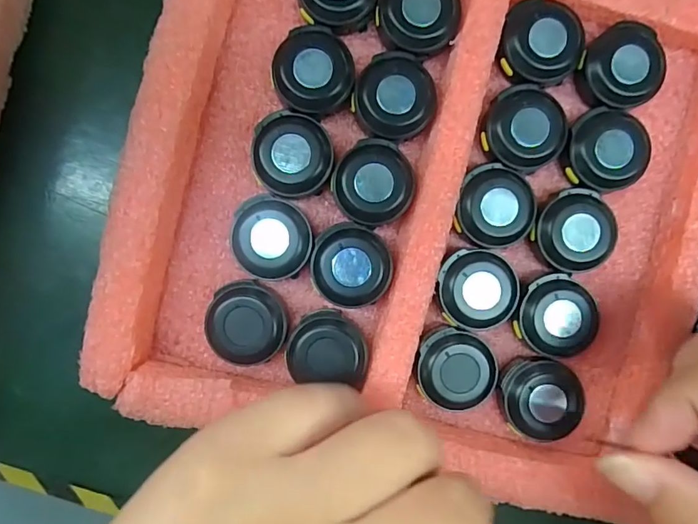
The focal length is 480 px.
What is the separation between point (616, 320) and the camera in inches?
7.30

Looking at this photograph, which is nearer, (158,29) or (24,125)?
(158,29)

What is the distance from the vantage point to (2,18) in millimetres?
170

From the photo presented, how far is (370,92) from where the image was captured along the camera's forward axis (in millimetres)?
170

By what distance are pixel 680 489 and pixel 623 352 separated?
0.064 metres

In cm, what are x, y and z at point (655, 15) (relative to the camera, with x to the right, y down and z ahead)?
(11.1, -8.9, 17.4)

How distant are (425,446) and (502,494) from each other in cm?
7.3

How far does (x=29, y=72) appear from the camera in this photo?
0.616 ft

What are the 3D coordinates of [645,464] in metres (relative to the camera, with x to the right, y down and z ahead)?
(0.083, 0.056, 0.133)

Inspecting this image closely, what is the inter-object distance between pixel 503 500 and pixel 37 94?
239mm

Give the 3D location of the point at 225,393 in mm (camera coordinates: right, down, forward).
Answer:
(-44, 46, 167)

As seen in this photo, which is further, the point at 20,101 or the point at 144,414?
the point at 20,101

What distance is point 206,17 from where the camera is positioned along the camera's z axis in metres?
0.161

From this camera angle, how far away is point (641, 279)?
18.5cm

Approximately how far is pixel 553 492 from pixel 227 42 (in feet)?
0.673

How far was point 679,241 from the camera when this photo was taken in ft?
0.582

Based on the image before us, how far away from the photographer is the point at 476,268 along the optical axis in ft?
0.571

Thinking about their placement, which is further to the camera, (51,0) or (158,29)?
(51,0)

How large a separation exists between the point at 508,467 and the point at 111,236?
16.3cm

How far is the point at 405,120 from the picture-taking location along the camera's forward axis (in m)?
0.172
